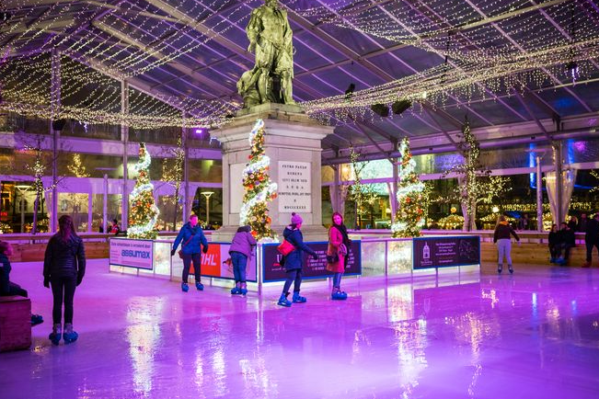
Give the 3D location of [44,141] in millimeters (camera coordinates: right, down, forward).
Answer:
(-12955, -2970, 32352)

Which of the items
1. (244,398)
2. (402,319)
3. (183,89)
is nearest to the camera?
(244,398)

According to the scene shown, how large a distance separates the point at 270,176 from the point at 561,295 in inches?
238

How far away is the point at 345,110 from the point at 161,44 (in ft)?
29.7

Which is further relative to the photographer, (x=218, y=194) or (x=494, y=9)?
(x=218, y=194)

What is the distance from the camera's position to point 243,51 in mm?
26718

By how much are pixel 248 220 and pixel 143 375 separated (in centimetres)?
733

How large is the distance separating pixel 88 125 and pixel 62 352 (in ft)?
95.8

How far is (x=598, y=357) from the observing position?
6.27 m

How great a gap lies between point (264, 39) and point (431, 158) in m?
20.1

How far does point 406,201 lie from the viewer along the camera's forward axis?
742 inches

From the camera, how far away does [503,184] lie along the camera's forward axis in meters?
29.8

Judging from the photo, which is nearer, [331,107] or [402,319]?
[402,319]

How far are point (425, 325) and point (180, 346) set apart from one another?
3.17 metres

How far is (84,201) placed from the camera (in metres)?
33.7

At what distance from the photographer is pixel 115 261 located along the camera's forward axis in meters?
17.7

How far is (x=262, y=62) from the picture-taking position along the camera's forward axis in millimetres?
14208

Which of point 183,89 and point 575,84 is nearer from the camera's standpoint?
point 575,84

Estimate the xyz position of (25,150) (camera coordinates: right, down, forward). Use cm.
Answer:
(-1369, -246, 3178)

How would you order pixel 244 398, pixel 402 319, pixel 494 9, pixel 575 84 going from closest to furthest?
pixel 244 398
pixel 402 319
pixel 494 9
pixel 575 84

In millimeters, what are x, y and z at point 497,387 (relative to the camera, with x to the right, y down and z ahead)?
(1615, 1536, 5168)

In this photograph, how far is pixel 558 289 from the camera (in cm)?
1243

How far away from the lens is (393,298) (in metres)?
11.2
